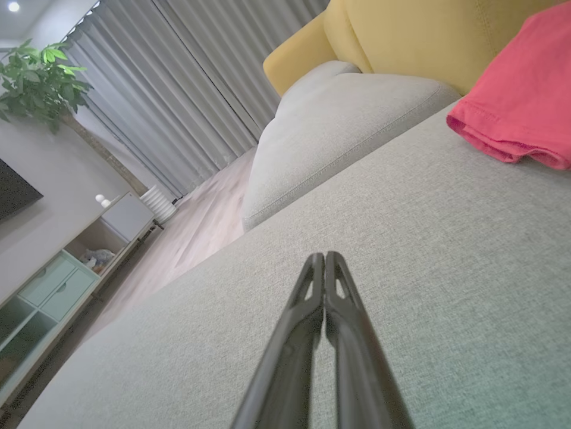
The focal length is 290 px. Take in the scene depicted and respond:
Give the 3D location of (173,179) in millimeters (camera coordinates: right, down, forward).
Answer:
(-1457, -456, 4095)

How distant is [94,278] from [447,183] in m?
2.587

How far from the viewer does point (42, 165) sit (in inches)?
112.00

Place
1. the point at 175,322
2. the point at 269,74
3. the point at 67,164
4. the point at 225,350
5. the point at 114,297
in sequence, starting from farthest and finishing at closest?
the point at 67,164, the point at 269,74, the point at 114,297, the point at 175,322, the point at 225,350

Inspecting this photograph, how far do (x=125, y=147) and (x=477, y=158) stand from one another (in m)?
4.327

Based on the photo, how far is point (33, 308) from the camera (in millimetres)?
1849

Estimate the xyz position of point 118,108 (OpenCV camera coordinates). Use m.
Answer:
(-1.943, -1.234, 3.740)

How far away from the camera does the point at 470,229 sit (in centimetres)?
18.5

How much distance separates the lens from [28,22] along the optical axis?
3.311m

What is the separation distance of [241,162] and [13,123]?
2013 millimetres

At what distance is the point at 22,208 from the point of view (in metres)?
2.395

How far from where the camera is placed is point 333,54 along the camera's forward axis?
98.81 inches

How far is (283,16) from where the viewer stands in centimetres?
319.5

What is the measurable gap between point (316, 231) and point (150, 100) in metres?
3.959

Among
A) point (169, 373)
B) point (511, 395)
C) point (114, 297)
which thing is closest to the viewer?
point (511, 395)

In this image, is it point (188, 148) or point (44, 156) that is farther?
point (188, 148)

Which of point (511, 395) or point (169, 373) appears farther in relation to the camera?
point (169, 373)

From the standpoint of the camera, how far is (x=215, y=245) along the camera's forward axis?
1787 millimetres

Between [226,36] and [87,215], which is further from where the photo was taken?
[226,36]

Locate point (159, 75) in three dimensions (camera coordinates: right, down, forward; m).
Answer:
(-1.396, -1.544, 3.552)

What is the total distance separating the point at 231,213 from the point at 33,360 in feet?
4.751

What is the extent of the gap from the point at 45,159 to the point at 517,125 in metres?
3.594

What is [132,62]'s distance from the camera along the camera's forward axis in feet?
11.530
